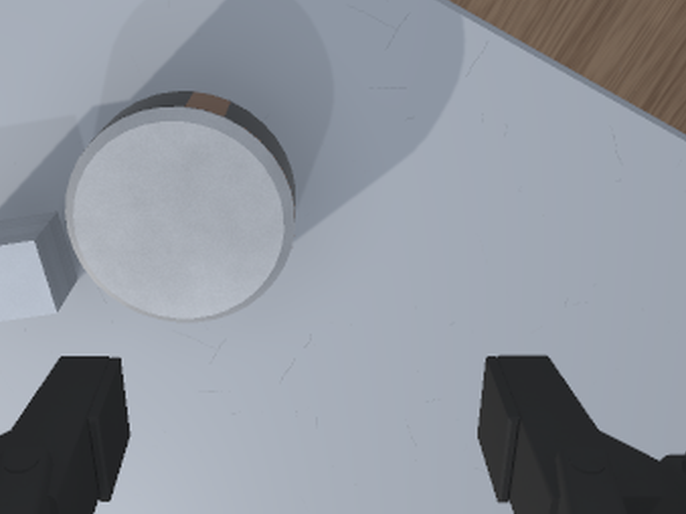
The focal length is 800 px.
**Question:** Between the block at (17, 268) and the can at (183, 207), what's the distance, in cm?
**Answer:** 7.0 cm.

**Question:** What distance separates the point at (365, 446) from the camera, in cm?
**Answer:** 37.3 cm.

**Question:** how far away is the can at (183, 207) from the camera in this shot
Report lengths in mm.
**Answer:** 285 mm.

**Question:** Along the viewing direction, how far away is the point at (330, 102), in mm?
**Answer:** 308 mm.

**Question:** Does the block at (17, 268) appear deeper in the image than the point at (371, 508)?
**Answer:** No.

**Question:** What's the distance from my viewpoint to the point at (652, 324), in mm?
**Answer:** 353 mm.

